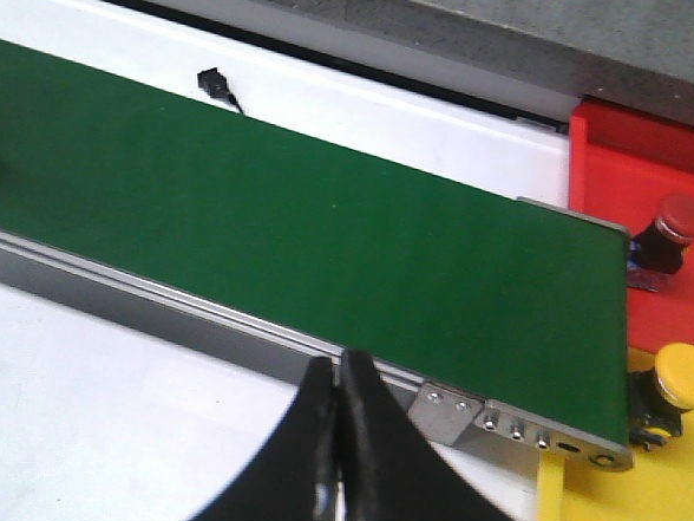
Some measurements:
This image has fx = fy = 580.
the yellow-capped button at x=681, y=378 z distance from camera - 0.326 m
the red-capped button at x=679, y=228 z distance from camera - 0.396 m
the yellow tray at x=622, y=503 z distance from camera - 0.356 m
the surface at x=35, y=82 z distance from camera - 0.397 m
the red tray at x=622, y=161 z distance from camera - 0.536 m
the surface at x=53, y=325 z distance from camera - 0.373 m
